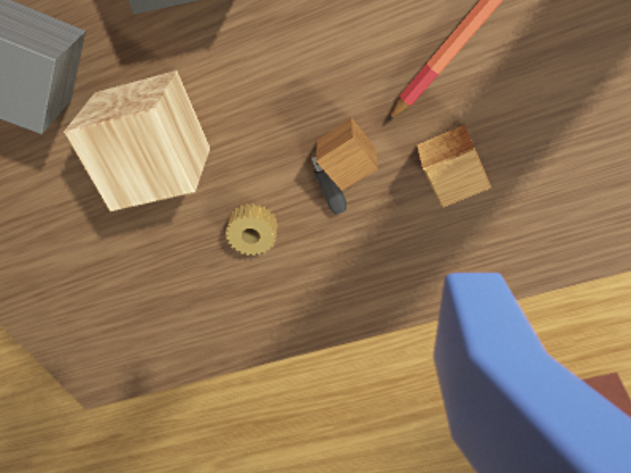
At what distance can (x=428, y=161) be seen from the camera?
378 mm

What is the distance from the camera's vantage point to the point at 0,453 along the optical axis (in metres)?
2.021

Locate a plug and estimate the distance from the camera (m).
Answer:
(329, 189), 0.412 m

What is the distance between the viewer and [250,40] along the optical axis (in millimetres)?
358

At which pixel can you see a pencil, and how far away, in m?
(458, 38), 0.345 m

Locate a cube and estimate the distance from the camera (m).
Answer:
(347,154), 0.373 m

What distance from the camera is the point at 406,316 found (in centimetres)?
50.2

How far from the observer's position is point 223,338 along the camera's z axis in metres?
0.524

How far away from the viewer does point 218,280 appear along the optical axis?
481 mm

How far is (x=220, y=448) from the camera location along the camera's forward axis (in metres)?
1.971

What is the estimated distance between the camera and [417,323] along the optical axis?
50.6 cm
